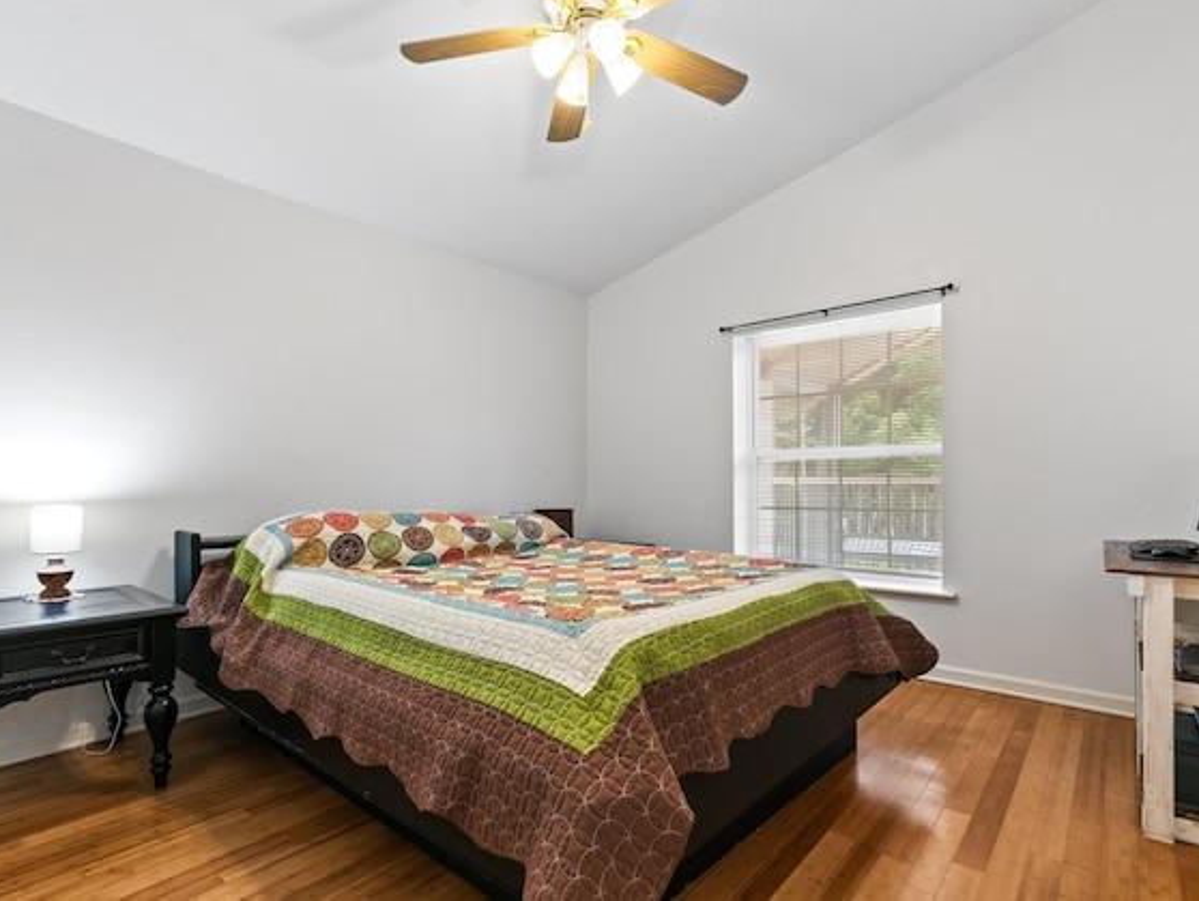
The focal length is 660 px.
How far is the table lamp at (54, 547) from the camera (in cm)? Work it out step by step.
Edges: (54, 504), (54, 603)
Physical size ≈ 34.6 cm
Apparent size = 603 - 504 = 99 px
Depth = focal length · physical size / apparent size = 660 · 34.6 / 99 = 230.7 cm
